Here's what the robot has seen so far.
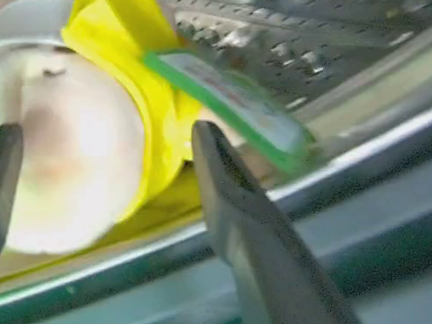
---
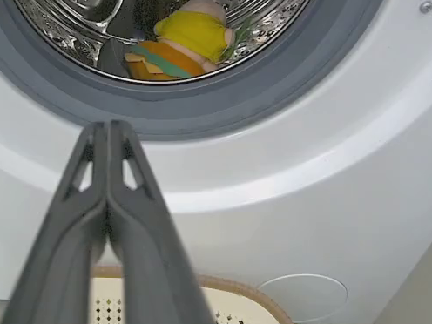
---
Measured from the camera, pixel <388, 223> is 48.4 centimetres away.
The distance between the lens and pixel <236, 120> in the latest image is 40.3 centimetres.
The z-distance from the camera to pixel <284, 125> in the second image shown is 41.5 centimetres.
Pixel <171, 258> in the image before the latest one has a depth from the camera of 12.8 centimetres.
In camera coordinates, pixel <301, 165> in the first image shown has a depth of 12.4 centimetres.
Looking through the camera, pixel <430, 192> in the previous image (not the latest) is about 11.4 centimetres away.
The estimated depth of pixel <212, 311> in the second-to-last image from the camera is 12.2 centimetres.
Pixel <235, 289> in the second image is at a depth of 49.9 centimetres.
